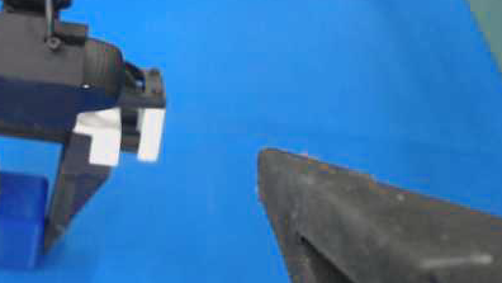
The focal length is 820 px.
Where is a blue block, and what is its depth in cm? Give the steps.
Pixel: (12, 243)
Edges: (6, 267), (23, 175)
Size in pixels = sqrt((23 - 6)**2 + (267 - 175)**2) = 94 px
True size ~ 5.0 cm
Depth = focal length * true size / size in pixels = 820 * 5.0 / 94 = 43.6 cm
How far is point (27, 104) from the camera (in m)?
0.34
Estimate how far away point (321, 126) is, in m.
0.61
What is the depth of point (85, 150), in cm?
37.9
